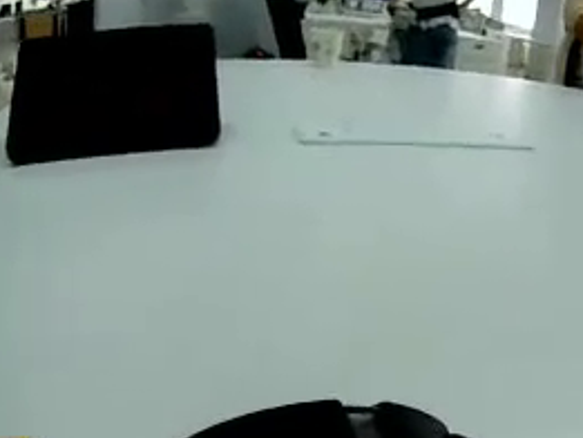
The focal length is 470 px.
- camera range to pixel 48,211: 0.343 metres
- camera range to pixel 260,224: 0.335 metres
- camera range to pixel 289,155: 0.470 metres
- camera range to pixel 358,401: 0.193 metres
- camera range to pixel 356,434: 0.079 metres
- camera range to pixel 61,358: 0.206 metres
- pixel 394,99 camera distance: 0.726 metres
